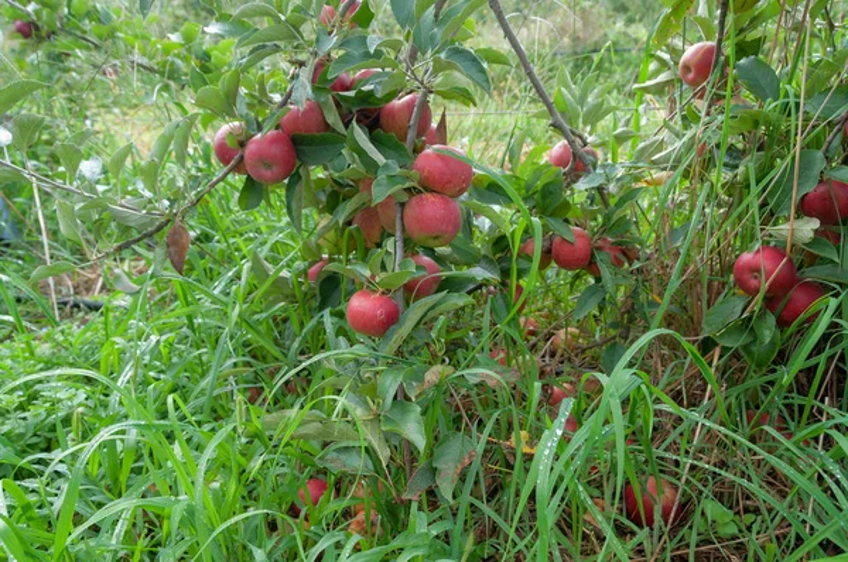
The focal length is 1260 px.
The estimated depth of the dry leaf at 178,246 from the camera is 1.6 m.
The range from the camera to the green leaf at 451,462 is 1.4 m.
